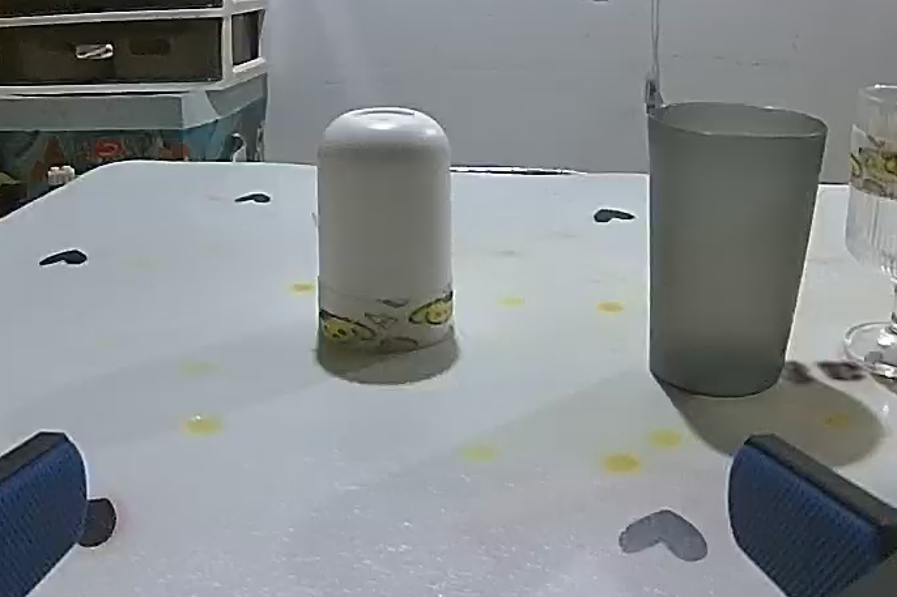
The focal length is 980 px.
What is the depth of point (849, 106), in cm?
128.1
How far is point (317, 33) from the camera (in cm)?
138.0
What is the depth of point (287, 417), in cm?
38.7
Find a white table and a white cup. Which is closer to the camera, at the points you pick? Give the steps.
White table: at (358, 557), depth ≈ 29.5 cm
White cup: at (385, 246), depth ≈ 43.9 cm
Compare the depths: 29.5 < 43.9
Closer: white table
